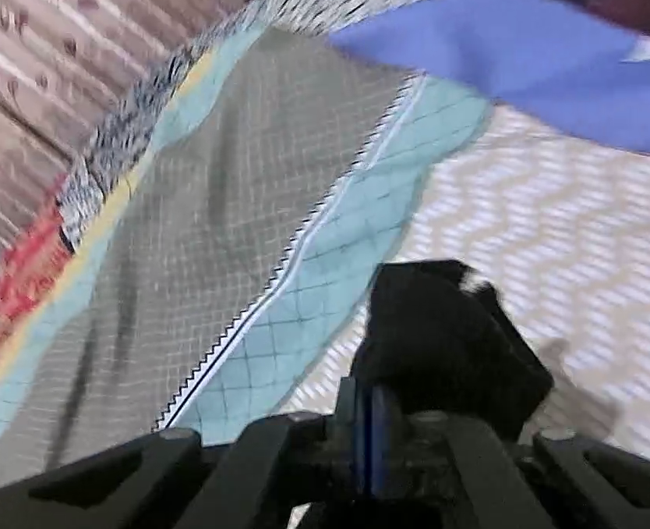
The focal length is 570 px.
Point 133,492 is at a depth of 7 centimetres.
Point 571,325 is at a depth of 27 centimetres.
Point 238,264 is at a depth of 47 centimetres.
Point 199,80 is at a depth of 60 centimetres.
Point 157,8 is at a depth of 109 centimetres.
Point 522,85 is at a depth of 40 centimetres.
